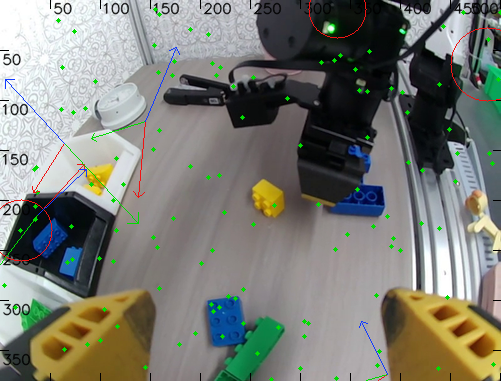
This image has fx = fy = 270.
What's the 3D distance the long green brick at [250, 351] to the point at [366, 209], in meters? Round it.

approx. 0.20 meters

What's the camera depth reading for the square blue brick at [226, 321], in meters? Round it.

approx. 0.22 meters

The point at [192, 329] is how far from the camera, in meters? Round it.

approx. 0.23 meters

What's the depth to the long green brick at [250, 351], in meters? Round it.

approx. 0.19 meters

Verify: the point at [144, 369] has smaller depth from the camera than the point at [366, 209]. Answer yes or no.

yes

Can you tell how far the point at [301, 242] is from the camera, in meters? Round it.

approx. 0.28 meters

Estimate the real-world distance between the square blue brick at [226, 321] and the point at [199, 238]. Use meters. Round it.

approx. 0.11 meters

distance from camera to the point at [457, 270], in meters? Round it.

approx. 0.23 meters

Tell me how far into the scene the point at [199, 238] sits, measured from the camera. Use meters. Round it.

approx. 0.30 meters

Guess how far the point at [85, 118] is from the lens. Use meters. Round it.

approx. 0.56 meters

